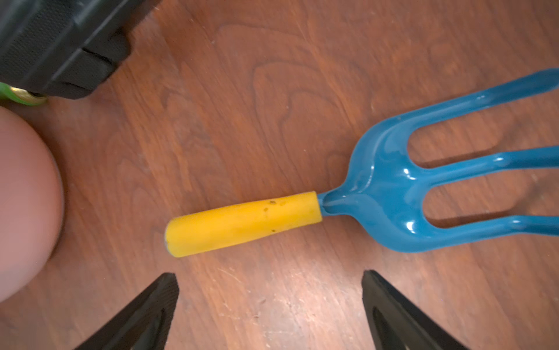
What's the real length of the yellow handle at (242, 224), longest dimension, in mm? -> 101 millimeters
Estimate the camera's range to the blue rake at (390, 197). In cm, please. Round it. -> 11 centimeters
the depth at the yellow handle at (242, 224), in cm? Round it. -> 12 centimeters
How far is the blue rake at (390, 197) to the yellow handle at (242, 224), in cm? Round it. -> 9 centimeters
